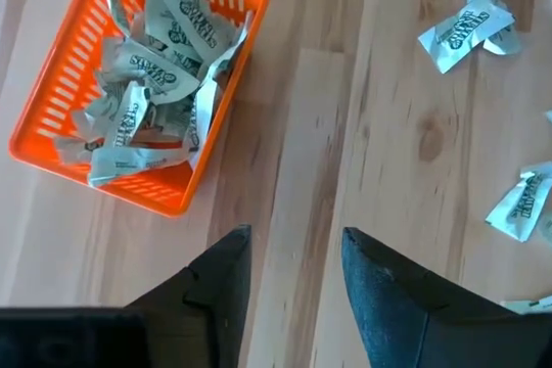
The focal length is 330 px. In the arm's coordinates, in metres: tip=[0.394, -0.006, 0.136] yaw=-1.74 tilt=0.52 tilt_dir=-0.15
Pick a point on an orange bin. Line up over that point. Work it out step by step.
Orange bin: at (56, 95)
Spot straight below the gripper: (288, 245)
Offset right in the image ≈ -0.147 m
Offset up in the image ≈ 0.094 m
Image right, in the arm's axes = (cos(yaw), sin(yaw)) = (cos(-1.74), sin(-1.74)) = (-0.168, -0.986)
Image up, in the arm's axes = (-sin(yaw), cos(yaw)) = (0.986, -0.168)
Move = offset right × image right + offset up × image up = -0.147 × (-0.168, -0.986) + 0.094 × (0.986, -0.168) = (0.117, 0.129) m
Goal = tip + move = (0.394, -0.006) + (0.117, 0.129) = (0.511, 0.123) m
Length of the move = √(0.117² + 0.129²) = 0.174 m
Lined up to begin with (within 0.02 m)? 0.174 ≥ 0.02, so no
